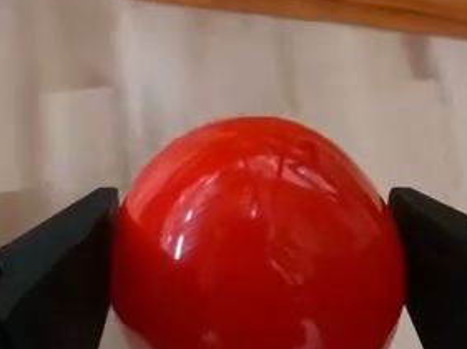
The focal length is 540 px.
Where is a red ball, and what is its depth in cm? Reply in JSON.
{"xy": [256, 256], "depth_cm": 8.2}
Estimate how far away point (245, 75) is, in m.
0.301
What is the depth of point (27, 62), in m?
0.291
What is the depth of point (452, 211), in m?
0.094
